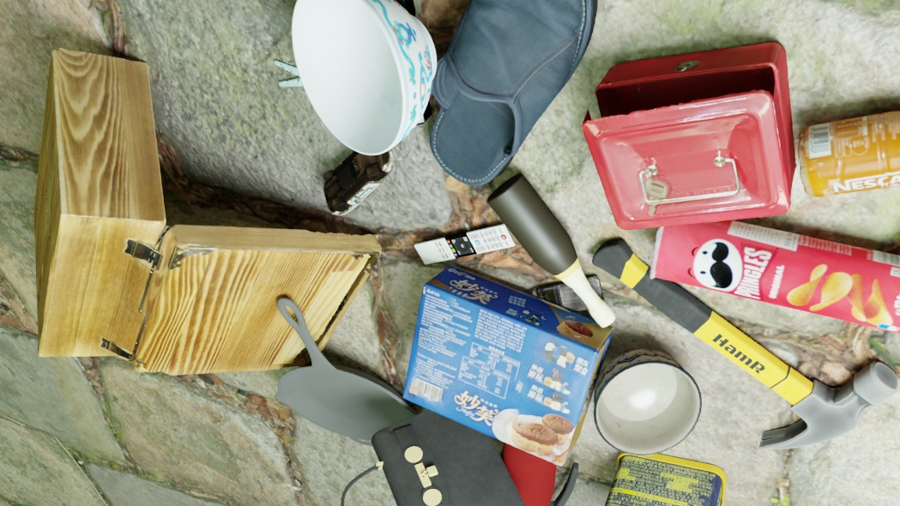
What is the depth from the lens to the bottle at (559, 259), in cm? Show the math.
Edges: (501, 183), (610, 326)
Actual size parallel to the image plane ≈ 18.5 cm
Size in the image = sqrt((610 - 501)^2 + (326 - 183)^2) = 180 px
Focal length ≈ 790 px
Distance from the camera = focal length * actual size / size in the image = 790 * 18.5 / 180 = 81.2 cm
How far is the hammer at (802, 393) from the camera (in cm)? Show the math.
Edges: (594, 251), (893, 394)
Actual size parallel to the image plane ≈ 34.5 cm
Size in the image = sqrt((893 - 594)^2 + (394 - 251)^2) = 331 px
Distance from the camera = focal length * actual size / size in the image = 790 * 34.5 / 331 = 82.3 cm
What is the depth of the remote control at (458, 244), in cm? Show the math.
Edges: (418, 255), (512, 235)
Actual size parallel to the image plane ≈ 10.6 cm
Size in the image = sqrt((512 - 418)^2 + (255 - 235)^2) = 96 px
Distance from the camera = focal length * actual size / size in the image = 790 * 10.6 / 96 = 87.2 cm
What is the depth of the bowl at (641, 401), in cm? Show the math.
Edges: (594, 401), (701, 401)
Actual size parallel to the image plane ≈ 11.7 cm
Size in the image = 701 - 594 = 107 px
Distance from the camera = focal length * actual size / size in the image = 790 * 11.7 / 107 = 86.4 cm
